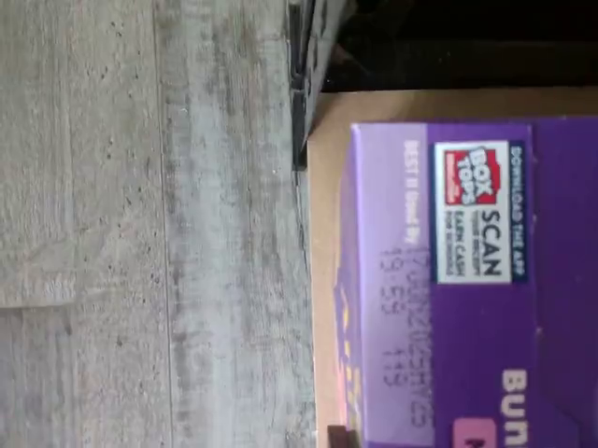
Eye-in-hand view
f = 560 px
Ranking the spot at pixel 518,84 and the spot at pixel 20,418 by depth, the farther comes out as the spot at pixel 20,418.
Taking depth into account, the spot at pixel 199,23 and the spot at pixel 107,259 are 16.5 centimetres apart.
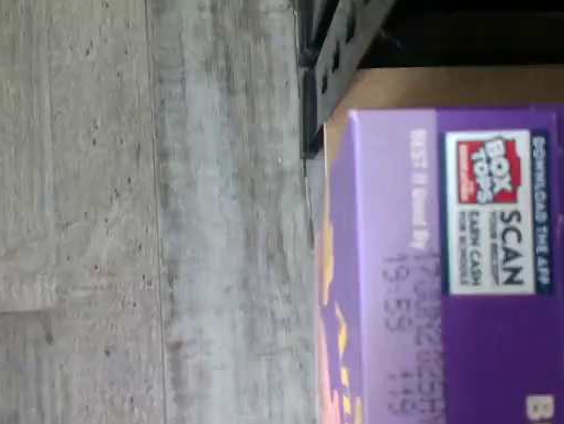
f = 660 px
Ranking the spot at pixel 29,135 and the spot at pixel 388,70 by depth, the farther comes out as the spot at pixel 29,135.
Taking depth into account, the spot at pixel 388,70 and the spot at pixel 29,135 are 20.4 centimetres apart.
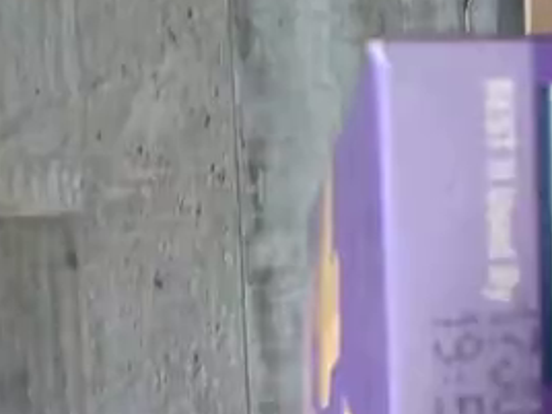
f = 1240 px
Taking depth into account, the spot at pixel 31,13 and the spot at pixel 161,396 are 14.5 centimetres apart.
